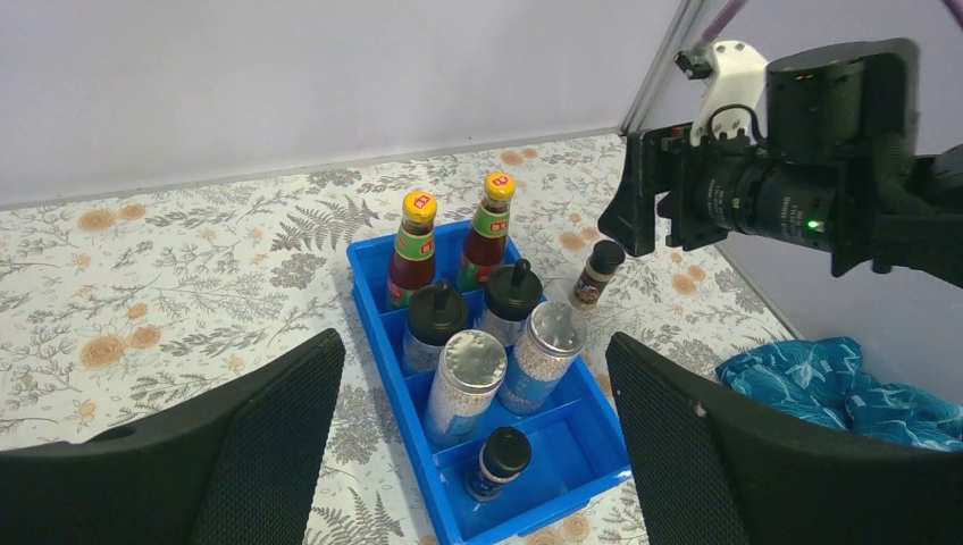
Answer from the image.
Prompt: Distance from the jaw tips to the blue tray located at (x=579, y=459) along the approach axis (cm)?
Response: 11.2 cm

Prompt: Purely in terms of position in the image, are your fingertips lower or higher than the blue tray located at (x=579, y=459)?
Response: higher

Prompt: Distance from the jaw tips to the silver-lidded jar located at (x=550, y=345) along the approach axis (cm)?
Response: 15.7 cm

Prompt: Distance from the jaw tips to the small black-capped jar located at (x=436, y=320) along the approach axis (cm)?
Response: 19.7 cm

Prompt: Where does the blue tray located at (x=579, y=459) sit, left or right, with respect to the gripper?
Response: right

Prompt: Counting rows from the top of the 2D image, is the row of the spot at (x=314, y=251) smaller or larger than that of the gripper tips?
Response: smaller

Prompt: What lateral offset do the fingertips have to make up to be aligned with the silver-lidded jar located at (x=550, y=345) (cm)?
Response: right 6.2 cm

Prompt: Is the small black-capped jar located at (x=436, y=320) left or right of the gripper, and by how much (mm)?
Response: left 45 mm

